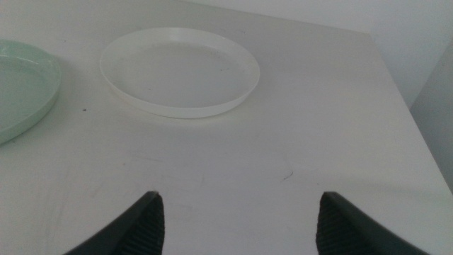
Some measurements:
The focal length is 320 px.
fingertip distance (the mint green bowl at (17, 84)): 33.2cm
claw tip to the white bowl at (180, 67) distance: 32.0cm
